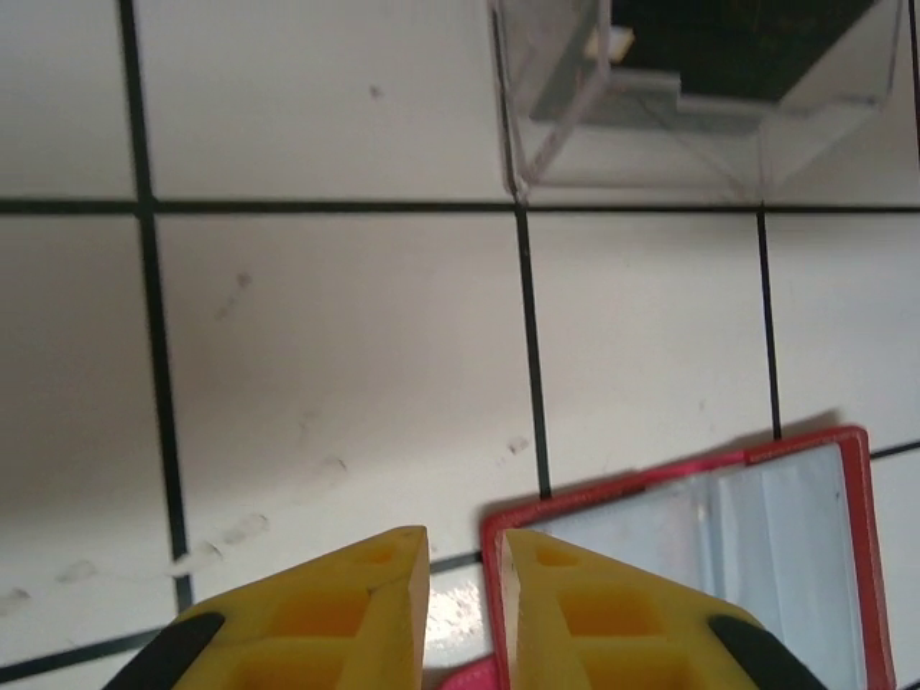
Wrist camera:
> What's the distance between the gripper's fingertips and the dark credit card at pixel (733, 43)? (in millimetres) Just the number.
155
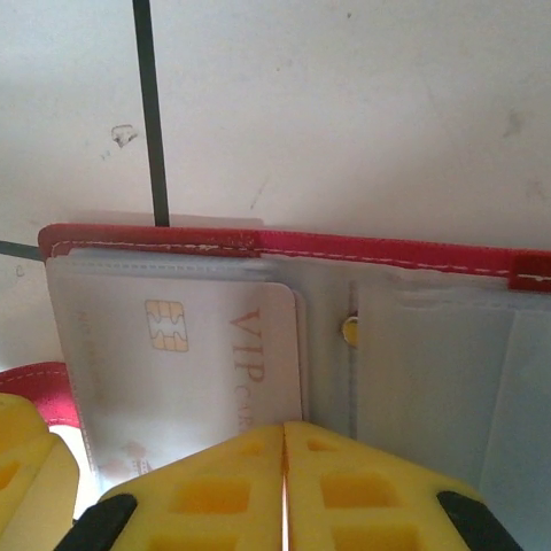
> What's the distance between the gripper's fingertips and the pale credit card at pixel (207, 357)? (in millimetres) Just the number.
24
